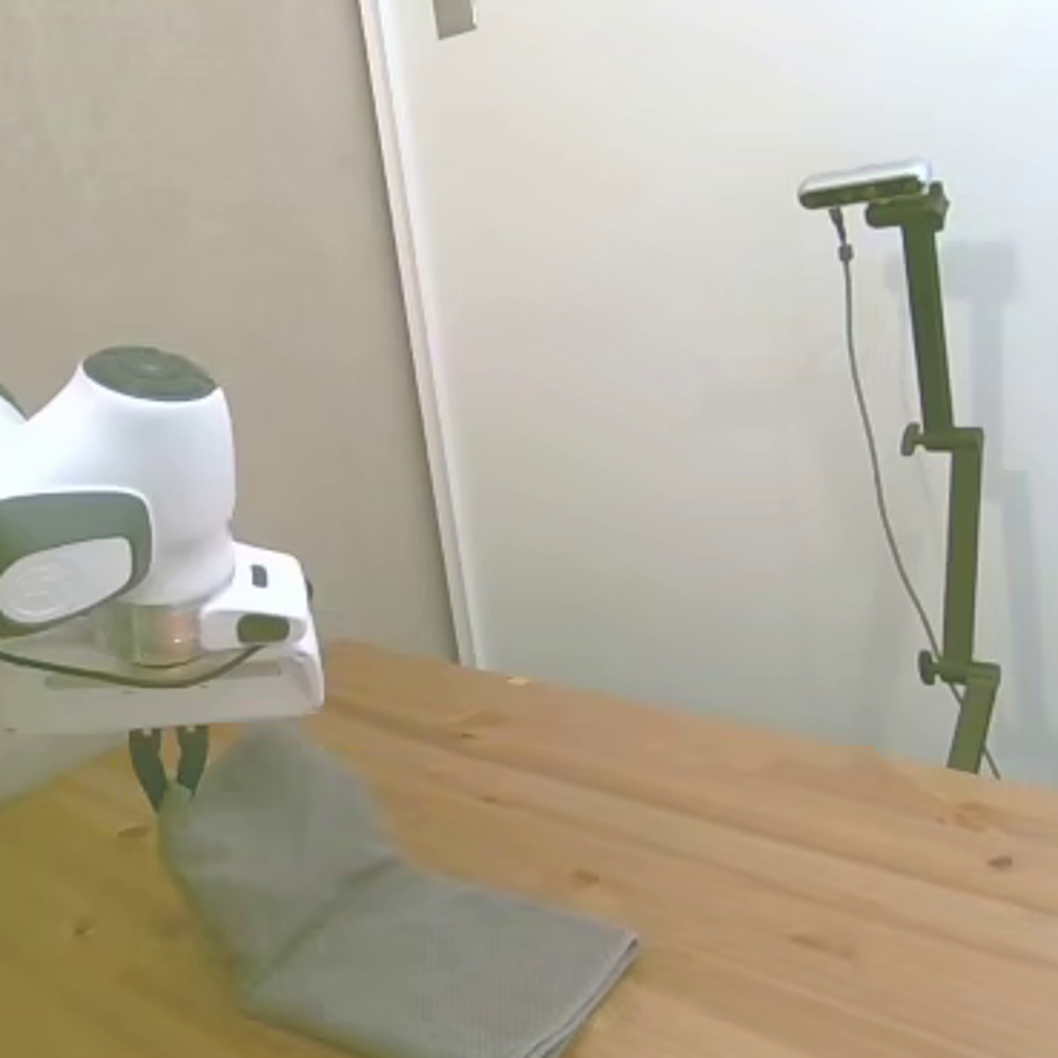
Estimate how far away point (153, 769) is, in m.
0.760
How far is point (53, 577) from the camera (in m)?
0.566
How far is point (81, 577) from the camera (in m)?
0.576
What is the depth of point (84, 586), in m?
0.580
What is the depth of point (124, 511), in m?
0.581
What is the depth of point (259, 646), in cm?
70.1
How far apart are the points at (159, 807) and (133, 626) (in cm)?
19.1
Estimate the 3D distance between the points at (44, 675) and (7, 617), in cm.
13.9
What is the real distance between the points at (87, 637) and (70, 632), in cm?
1.2
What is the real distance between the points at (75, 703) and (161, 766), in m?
0.086
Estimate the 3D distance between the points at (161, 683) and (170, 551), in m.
0.123
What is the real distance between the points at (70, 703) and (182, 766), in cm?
9.8
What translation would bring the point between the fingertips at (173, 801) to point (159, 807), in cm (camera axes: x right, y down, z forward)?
-0.5, 0.0, -1.6
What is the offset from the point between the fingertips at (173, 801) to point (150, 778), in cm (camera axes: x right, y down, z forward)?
-0.6, -2.4, -3.3
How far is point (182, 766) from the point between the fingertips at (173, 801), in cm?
4.8
